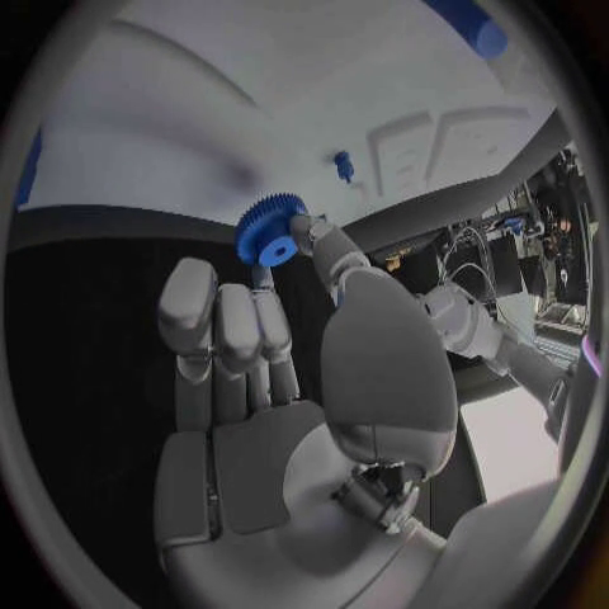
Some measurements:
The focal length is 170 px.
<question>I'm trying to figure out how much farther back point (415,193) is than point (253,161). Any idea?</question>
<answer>9.2 cm more distance.</answer>
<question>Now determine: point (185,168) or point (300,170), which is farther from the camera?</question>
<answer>The farther one is point (300,170).</answer>
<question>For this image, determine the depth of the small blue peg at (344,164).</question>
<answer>About 12.0 cm from the camera.</answer>
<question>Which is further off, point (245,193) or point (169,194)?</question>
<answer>That's point (245,193).</answer>
